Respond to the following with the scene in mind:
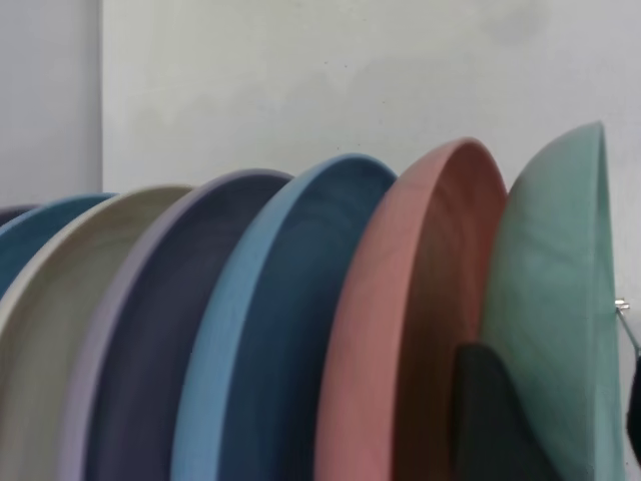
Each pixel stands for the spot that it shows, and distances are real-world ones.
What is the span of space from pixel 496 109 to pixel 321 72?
0.429ft

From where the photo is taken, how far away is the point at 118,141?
53.0 cm

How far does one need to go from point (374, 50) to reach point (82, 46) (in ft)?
1.12

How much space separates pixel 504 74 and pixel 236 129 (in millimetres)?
203

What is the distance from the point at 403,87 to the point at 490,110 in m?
0.06

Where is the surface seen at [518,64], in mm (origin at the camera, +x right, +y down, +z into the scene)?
(95, -91, 309)

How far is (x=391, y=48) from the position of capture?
0.36 meters

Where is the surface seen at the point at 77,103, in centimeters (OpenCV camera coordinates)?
(-23.9, -13.8, 59.3)

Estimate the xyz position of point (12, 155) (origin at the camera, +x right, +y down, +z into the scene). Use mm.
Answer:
(-292, -85, 576)

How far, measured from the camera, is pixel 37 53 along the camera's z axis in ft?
1.86

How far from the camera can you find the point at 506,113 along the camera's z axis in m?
0.31

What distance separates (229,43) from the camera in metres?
0.45

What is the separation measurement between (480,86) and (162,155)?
0.27m

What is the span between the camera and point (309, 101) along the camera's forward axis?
0.40 meters

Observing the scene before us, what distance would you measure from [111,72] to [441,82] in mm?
329

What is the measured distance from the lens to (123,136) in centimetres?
52.6

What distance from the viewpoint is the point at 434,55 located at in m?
0.34

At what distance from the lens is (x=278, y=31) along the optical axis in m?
0.42

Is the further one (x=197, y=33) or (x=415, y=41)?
(x=197, y=33)
